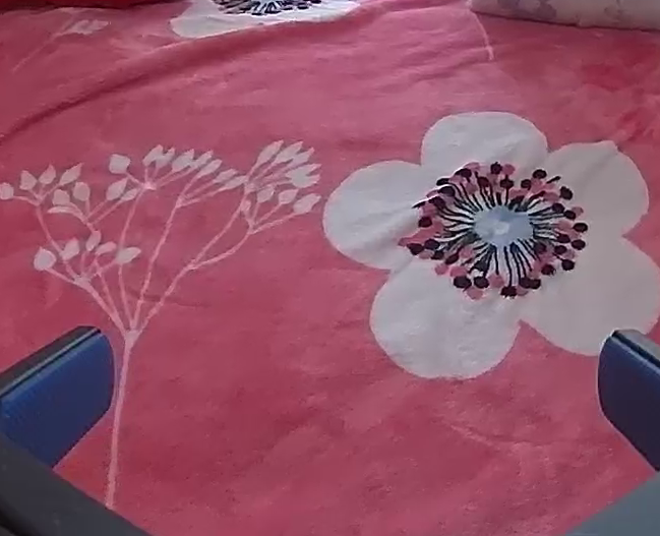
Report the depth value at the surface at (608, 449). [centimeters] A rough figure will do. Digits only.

33

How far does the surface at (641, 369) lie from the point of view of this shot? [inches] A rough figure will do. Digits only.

5

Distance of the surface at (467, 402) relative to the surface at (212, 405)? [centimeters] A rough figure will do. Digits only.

12

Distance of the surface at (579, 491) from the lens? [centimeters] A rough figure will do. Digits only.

31

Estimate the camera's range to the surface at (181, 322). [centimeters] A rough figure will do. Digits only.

38

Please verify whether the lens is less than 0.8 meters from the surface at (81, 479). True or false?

true

